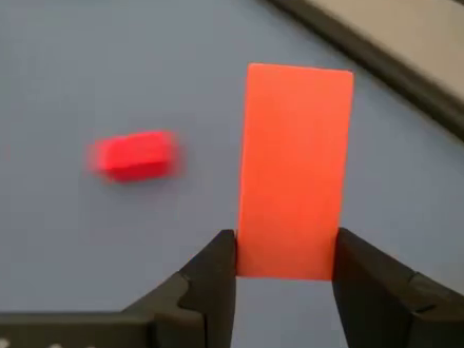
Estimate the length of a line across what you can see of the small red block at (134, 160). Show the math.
True size ≈ 3.9 cm
Opposite edges: (131, 134), (137, 180)
Size in pixels = √((137 − 131)² + (180 − 134)²) = 46 px
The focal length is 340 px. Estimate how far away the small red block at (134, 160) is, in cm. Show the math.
Depth = focal length × true size / size in pixels = 340 × 3.9 / 46 = 28.8 cm
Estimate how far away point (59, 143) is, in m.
0.338
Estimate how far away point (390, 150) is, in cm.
27.4
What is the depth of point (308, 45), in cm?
33.6
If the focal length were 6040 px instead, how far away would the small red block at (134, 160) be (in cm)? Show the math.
Depth = focal length × true size / size in pixels = 6040 × 3.9 / 46 = 512.1 cm
